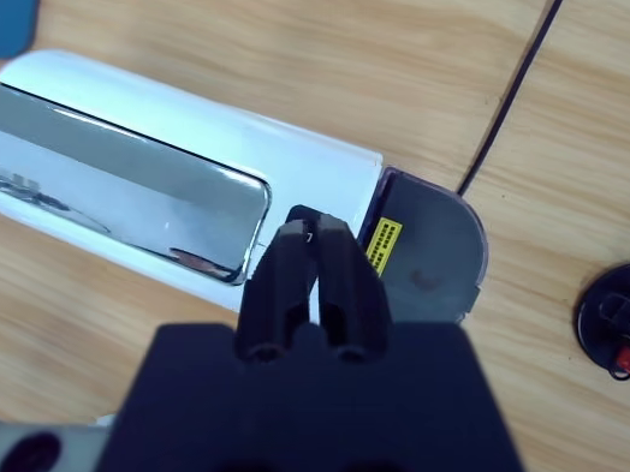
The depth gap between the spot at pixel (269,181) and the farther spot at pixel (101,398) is 28.6 cm.
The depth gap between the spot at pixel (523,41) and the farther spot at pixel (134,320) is 9.3 cm.
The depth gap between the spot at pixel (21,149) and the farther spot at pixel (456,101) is 17.9 cm.
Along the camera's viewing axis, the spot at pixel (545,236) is 34.4 cm out.
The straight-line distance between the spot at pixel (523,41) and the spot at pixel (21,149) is 38.6 cm.
